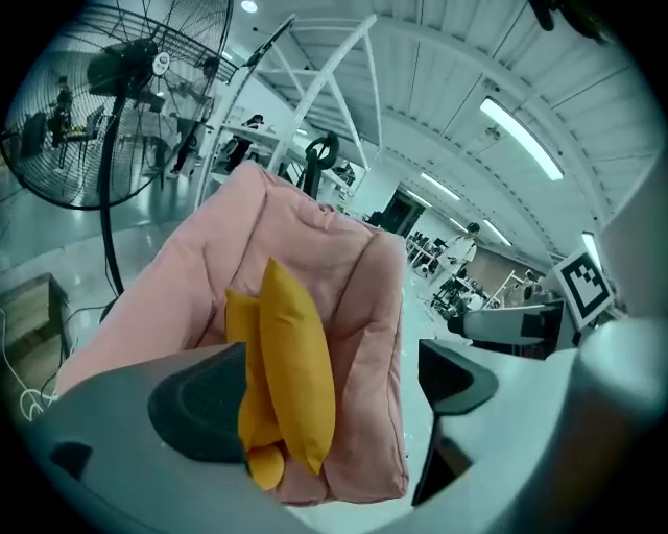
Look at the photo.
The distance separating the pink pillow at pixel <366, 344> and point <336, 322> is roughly 12.7 cm.
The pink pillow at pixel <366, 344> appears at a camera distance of 38.0 cm.
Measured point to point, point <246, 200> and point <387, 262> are 46.8 cm apart.
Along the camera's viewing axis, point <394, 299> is 43.8 cm out.
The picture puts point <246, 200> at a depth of 39.6 cm.
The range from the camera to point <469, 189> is 321.4 cm.
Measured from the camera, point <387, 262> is 49.6 cm away.
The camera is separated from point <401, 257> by 50.7 cm.
